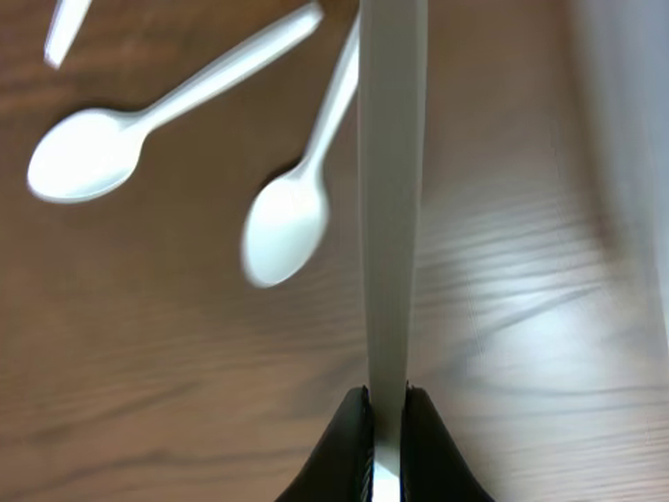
Can you tell how far pixel (173, 74) is from the camera? Report lengths in centimetres. A rough figure will do. Don't use digits.
=> twenty-three centimetres
If I'm looking through this camera, how far away is pixel (163, 43)? Report lengths in centimetres. A rough figure will do. Don't use digits.
=> twenty-two centimetres
I'd like to know which is nearer the camera: pixel (156, 247) or pixel (409, 403).
=> pixel (409, 403)
